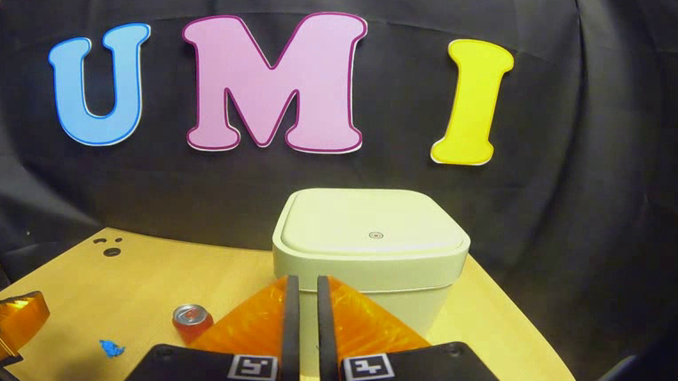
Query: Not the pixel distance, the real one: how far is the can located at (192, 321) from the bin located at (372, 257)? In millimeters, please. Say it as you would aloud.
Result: two hundred seventy-nine millimetres
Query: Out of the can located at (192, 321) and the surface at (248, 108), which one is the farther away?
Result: the surface at (248, 108)
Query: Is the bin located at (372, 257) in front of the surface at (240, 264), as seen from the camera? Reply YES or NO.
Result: YES
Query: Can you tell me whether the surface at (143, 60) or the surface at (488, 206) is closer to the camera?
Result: the surface at (143, 60)
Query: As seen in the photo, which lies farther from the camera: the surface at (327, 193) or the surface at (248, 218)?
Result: the surface at (248, 218)
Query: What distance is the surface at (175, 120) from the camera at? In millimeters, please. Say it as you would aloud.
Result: four hundred ninety-five millimetres
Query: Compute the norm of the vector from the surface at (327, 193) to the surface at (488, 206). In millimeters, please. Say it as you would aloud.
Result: four hundred fifty-eight millimetres
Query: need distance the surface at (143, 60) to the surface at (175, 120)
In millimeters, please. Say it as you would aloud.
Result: one hundred sixty-seven millimetres
